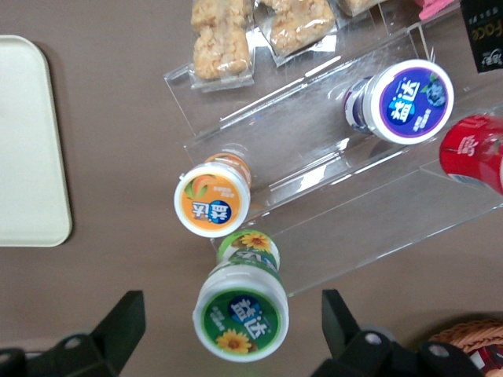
[request] Were the blue-lidded bottle at [413, 101] and the green gum swapped, would the camera then see the blue-lidded bottle at [413, 101] to the left or right of the green gum?
[reply] left
[request] To crop this photo so the red-lidded bottle at [471, 150] stays in but the green gum is cut off, which side should I trim from, left or right?
[reply] left
[request] If I push the blue-lidded bottle at [413, 101] from its right side, will it move away from the centre or toward the centre of the photo?
[reply] toward the centre
[request] Counting everything to the gripper's right as seen by the camera, is the red-lidded bottle at [471, 150] one of the things counted?
[reply] yes
[request] Discarding the one that sits higher in the picture, which of the orange-lidded bottle at [213, 206] or the blue-lidded bottle at [413, 101] is kept?
[reply] the orange-lidded bottle
